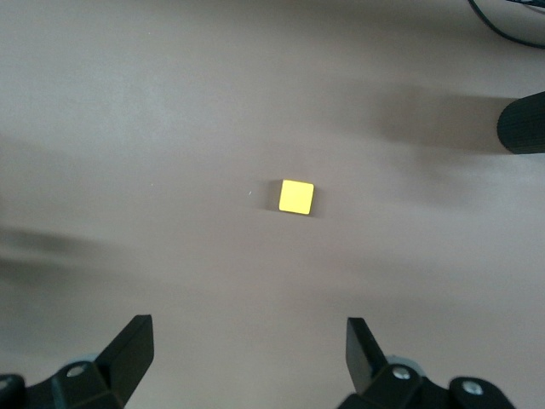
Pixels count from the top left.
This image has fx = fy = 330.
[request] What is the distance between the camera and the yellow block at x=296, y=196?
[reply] 53.4 centimetres
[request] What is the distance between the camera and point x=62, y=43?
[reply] 55.8 centimetres
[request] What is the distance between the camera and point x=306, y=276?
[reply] 60.0 centimetres
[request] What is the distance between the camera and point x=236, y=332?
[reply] 61.2 centimetres
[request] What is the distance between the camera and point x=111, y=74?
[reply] 56.3 centimetres
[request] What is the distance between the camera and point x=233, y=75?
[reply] 56.3 centimetres
